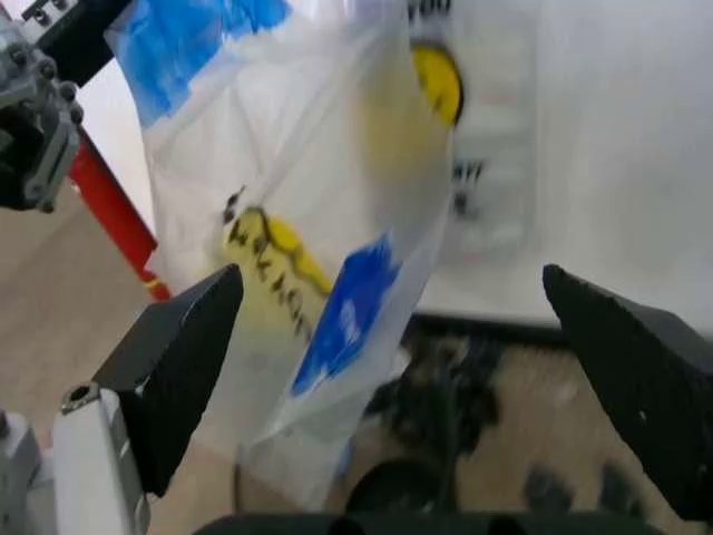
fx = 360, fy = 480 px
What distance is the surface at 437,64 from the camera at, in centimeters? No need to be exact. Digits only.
41
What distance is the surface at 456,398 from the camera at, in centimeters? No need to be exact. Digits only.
60
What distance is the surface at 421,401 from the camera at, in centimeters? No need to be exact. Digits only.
62
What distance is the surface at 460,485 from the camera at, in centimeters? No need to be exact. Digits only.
54
